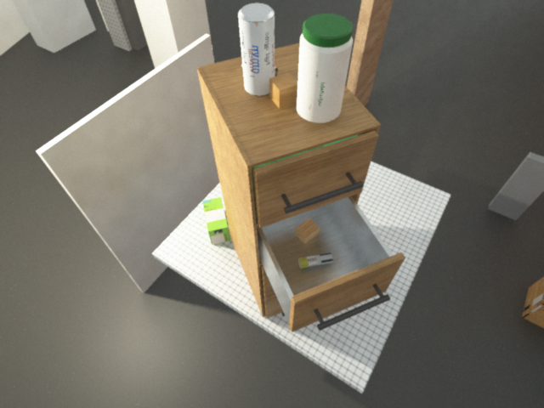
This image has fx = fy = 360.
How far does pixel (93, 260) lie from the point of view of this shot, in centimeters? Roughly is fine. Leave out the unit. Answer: 194
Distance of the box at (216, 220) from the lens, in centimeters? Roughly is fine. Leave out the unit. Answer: 113
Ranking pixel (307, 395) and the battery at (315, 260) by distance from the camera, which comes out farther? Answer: pixel (307, 395)
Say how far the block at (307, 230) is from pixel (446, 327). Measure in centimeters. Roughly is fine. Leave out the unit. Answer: 129
